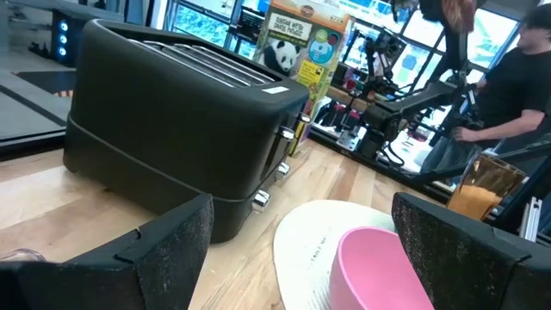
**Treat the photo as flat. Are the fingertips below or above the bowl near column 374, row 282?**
above

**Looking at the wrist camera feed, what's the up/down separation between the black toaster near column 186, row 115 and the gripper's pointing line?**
0.5 cm up

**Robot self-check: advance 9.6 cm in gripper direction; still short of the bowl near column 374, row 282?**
yes

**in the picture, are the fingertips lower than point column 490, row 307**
no

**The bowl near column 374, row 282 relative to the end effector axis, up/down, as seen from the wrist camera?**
18.5 cm down

